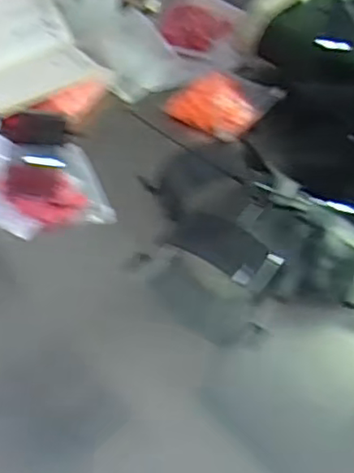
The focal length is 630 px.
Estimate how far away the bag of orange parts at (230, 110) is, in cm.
96.9
